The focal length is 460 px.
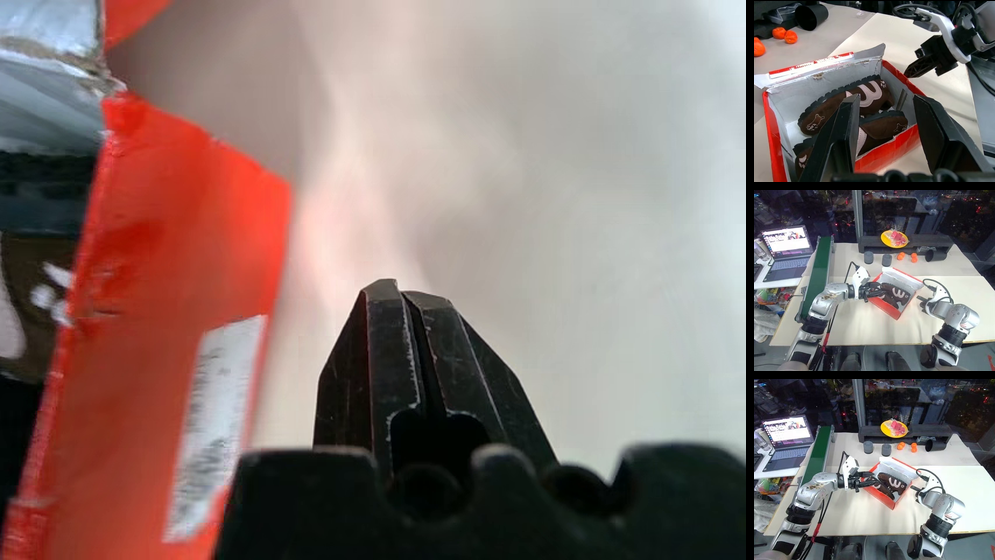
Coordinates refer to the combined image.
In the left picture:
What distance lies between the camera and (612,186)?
0.124 m

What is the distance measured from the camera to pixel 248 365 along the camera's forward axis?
0.469 feet

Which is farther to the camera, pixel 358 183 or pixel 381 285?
pixel 358 183

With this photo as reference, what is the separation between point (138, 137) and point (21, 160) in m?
0.101

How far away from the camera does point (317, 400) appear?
7.0 cm

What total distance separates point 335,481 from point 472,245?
0.092 m

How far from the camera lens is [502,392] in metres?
0.067

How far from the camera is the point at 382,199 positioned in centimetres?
14.3

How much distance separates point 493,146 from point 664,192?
0.047 meters

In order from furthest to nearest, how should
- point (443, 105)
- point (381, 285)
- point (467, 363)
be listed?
point (443, 105) > point (381, 285) > point (467, 363)

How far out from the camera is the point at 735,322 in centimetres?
11.4

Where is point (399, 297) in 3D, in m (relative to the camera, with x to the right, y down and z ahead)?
(0.006, 0.003, 0.086)

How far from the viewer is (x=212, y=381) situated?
0.127 m

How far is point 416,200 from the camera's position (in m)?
0.140

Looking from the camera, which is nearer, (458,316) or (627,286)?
(458,316)

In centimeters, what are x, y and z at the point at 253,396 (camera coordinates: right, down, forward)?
(-3.6, 3.7, 14.7)

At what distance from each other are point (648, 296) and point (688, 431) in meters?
0.035

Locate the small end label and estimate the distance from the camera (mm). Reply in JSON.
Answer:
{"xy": [210, 426], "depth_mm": 129}
